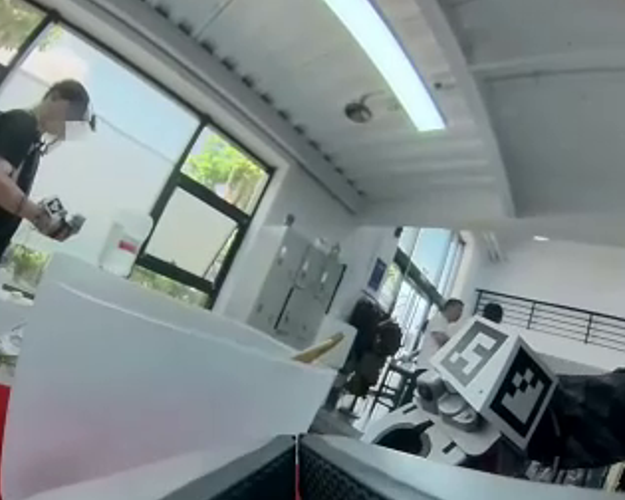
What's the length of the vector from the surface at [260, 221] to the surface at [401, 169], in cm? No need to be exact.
159 cm
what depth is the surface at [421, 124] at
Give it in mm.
1904 mm
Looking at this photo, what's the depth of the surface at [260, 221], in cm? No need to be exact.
316 cm
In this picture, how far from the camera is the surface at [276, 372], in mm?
298 mm
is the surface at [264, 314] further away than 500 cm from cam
no
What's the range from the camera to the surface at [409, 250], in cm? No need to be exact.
486 cm
